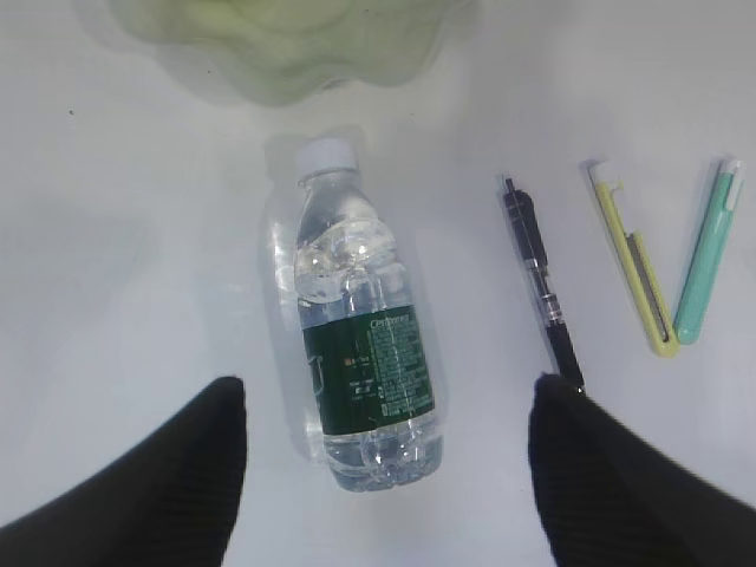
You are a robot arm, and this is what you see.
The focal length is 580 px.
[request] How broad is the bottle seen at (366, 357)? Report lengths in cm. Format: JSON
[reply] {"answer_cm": 5.6}
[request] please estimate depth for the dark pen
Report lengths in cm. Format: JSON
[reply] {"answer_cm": 35.3}
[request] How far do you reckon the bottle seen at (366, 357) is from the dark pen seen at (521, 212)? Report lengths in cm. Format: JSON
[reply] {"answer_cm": 14.3}
